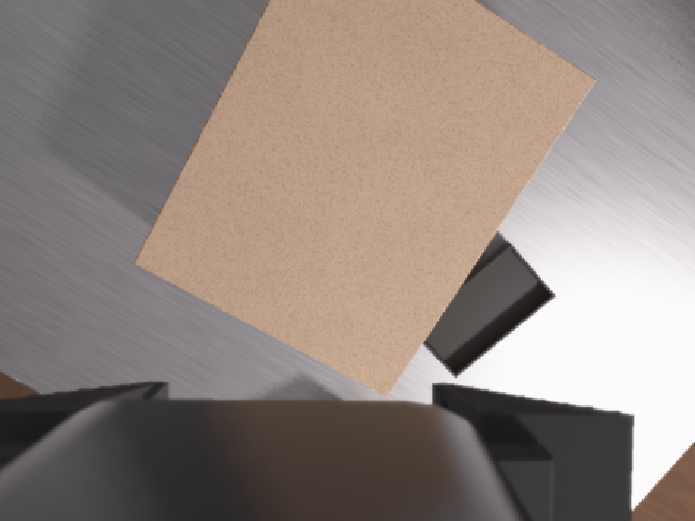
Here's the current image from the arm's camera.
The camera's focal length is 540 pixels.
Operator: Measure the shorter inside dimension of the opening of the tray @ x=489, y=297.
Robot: ~5.2 centimeters
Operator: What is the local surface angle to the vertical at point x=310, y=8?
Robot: ~90°
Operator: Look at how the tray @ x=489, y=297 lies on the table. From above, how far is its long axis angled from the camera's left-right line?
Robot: ~42°
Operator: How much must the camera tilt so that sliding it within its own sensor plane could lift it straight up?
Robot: ~75°
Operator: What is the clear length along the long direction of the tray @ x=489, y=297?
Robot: ~9.9 centimeters
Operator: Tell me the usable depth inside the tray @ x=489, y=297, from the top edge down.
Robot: ~1.0 centimeters
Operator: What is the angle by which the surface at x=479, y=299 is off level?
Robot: ~0°
